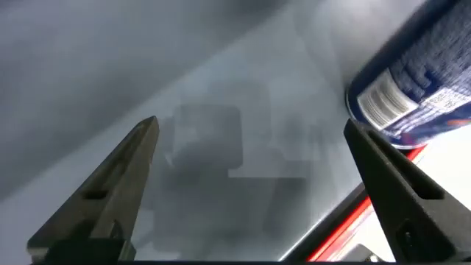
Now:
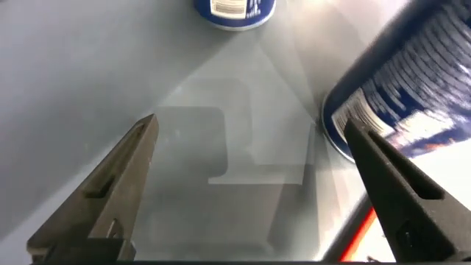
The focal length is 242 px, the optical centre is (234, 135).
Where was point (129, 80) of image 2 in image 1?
[182, 43]
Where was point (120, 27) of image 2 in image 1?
out of view
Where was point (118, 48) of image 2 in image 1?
[176, 16]
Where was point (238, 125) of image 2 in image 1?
[271, 89]
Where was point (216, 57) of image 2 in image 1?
[259, 32]
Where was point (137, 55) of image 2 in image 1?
[191, 23]
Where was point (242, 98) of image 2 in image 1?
[277, 68]
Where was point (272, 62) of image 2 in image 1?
[307, 41]
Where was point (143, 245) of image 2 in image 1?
[182, 172]
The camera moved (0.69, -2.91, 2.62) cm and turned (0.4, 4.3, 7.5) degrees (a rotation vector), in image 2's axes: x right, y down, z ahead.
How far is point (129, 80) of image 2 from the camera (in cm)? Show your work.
In image 1: (182, 43)
Lens distortion: small
Without the rotation = (182, 43) rotated by (-0.4, -4.3, -7.5) degrees = (151, 52)
Parallax in y = 52 − 80 = -28 px
Pixels from centre = 52 − 135 = -83 px
Depth = (focal length × move down − pixels from centre × move ahead) ÷ parallax = (242 × (-2.91) − (-83) × 2.62) ÷ (-28) = (-704.22 − (-217.46)) ÷ (-28) = -486.76 ÷ (-28) = 17.4 cm
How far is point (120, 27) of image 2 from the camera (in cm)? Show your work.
In image 1: out of view, so can't triangulate
Depth by eye ≈ 18.4 cm
